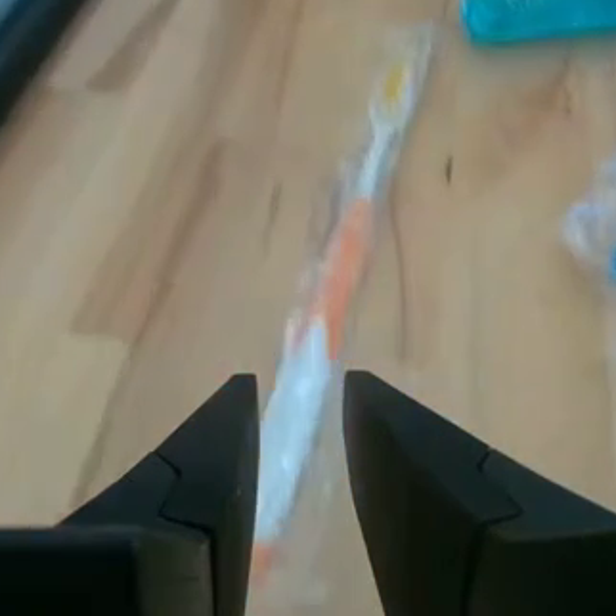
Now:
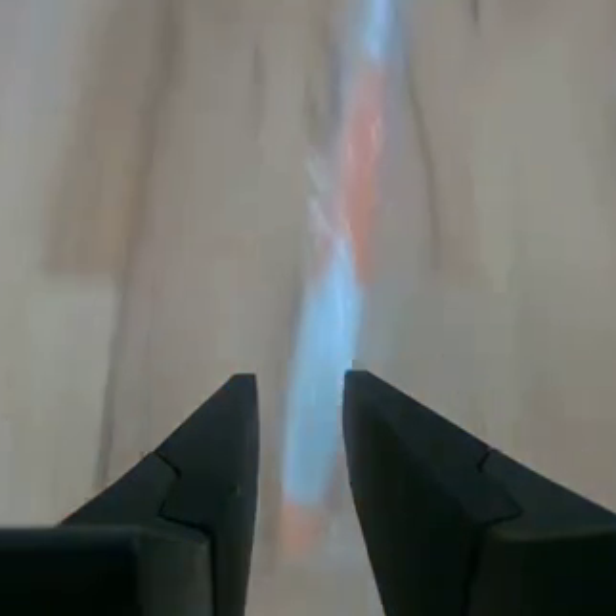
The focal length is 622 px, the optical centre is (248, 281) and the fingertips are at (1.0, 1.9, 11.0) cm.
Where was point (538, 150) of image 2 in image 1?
[491, 273]
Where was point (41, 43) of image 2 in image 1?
[111, 173]
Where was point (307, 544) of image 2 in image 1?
[265, 581]
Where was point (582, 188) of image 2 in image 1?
[526, 304]
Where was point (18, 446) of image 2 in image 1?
[10, 472]
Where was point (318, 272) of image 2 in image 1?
[297, 348]
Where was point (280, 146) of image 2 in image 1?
[284, 258]
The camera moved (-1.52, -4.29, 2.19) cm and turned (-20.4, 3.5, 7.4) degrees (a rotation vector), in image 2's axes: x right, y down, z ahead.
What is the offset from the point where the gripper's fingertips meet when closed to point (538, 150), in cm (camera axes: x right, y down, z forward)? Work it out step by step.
In image 1: (491, 273)
Lens distortion: small
With the camera's turn undone = (491, 273) rotated by (20.4, -3.5, -7.4) degrees = (447, 12)
Shift in y = 12 − 150 = -138 px
Pixels from centre = 12 − 281 = -269 px
Depth = (focal length × move down − pixels from centre × move ahead) / shift = (622 × (-4.29) − (-269) × 2.19) / (-138) = (-2668.38 − (-589.11)) / (-138) = -2079.27 / (-138) = 15.1 cm
Right of the camera = (x − centre x) × depth / focal length = (538 − 248) × 15.1 / 622 = 7.0 cm
Down from the camera = (y − centre y) × depth / focal length = (150 − 281) × 15.1 / 622 = -3.2 cm
From the fingertips = (right, down, depth) − fingertips = (7.0, -3.2, 15.1) − (1.0, 1.9, 11.0) = (6.0, -5.1, 4.1) cm
Between the fingers? no
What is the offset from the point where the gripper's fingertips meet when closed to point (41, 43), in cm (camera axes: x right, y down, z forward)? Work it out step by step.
In image 1: (111, 173)
Lens distortion: small
With the camera's turn undone = (111, 173) rotated by (20.4, -3.5, -7.4) degrees = (18, -60)
Shift in y = -60 − 43 = -103 px
Pixels from centre = -60 − 281 = -341 px
Depth = (focal length × move down − pixels from centre × move ahead) / shift = (622 × (-4.29) − (-341) × 2.19) / (-103) = (-2668.38 − (-746.79)) / (-103) = -1921.59 / (-103) = 18.7 cm
Right of the camera = (x − centre x) × depth / focal length = (41 − 248) × 18.7 / 622 = -6.2 cm
Down from the camera = (y − centre y) × depth / focal length = (43 − 281) × 18.7 / 622 = -7.2 cm
From the fingertips = (right, down, depth) − fingertips = (-6.2, -7.2, 18.7) − (1.0, 1.9, 11.0) = (-7.2, -9.1, 7.7) cm
Between the fingers? no
